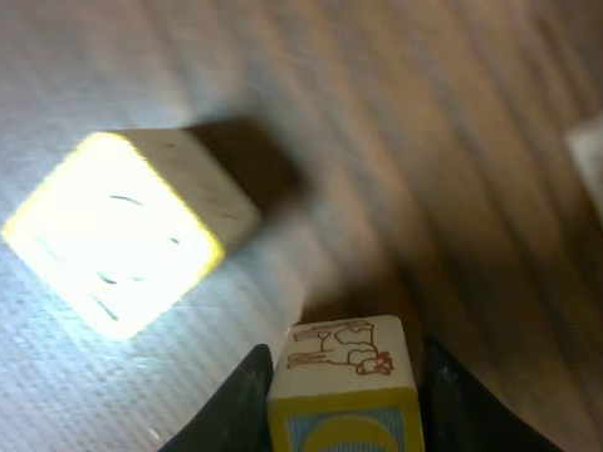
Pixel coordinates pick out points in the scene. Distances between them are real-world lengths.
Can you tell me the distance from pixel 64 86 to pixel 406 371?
0.331 feet

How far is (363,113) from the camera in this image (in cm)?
9.4

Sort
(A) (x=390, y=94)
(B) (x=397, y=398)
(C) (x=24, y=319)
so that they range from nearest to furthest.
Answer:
(B) (x=397, y=398), (A) (x=390, y=94), (C) (x=24, y=319)

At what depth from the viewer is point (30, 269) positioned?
0.114 m

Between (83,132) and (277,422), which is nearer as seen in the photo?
(277,422)

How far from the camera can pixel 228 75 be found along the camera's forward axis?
9.6 centimetres

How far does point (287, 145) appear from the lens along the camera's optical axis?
9.8 cm

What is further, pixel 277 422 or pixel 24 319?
pixel 24 319

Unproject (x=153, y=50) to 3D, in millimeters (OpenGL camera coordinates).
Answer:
(-34, 41, -97)

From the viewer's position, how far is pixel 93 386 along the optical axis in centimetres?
12.0

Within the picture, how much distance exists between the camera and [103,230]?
75 mm

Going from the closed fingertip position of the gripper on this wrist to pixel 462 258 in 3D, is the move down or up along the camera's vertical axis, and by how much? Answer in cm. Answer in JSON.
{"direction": "up", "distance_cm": 2.6}

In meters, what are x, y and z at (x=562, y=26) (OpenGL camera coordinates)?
(0.058, 0.044, -0.085)

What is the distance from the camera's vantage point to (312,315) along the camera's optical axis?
10.7 cm

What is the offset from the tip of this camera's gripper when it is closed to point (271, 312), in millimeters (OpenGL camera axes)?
(-15, 12, -14)

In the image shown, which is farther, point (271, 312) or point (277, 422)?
point (271, 312)

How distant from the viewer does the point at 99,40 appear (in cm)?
9.8

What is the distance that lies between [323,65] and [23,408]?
128 mm

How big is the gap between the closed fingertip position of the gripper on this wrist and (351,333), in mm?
10

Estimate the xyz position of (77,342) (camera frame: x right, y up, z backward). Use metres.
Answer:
(-0.062, -0.032, -0.117)

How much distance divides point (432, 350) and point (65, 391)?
0.343 ft

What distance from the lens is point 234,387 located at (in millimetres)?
73

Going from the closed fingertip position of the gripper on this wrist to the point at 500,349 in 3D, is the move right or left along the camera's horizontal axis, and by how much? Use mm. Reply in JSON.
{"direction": "right", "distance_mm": 45}

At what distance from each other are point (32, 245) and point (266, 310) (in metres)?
0.054

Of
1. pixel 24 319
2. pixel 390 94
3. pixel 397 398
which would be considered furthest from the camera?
pixel 24 319

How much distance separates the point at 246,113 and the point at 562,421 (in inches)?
4.61

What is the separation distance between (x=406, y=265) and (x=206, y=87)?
2.55 inches
